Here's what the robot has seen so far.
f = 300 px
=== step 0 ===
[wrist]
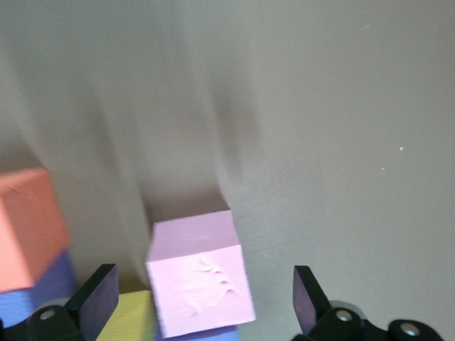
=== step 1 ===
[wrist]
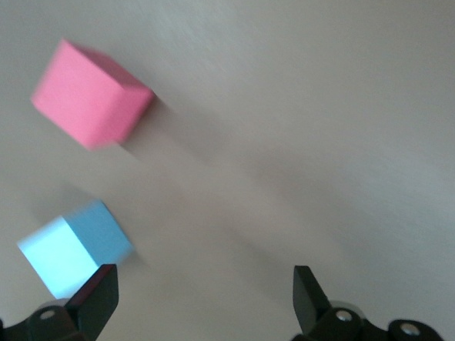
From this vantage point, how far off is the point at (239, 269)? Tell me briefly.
Approximately 31.1 cm.
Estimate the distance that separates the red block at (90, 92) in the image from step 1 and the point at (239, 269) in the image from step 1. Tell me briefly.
roughly 21.8 cm
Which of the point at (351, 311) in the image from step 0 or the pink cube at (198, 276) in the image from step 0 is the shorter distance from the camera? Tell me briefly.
The point at (351, 311) in the image from step 0 is closest.
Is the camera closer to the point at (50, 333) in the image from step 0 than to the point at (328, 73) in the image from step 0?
Yes
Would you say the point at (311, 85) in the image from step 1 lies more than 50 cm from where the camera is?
No
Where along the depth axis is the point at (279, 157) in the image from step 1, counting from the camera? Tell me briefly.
28.1 cm or so.
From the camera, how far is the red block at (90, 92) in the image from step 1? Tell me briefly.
The camera is 23.3 cm from the red block at (90, 92) in the image from step 1.
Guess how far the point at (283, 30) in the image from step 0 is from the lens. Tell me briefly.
Close to 21.2 cm.
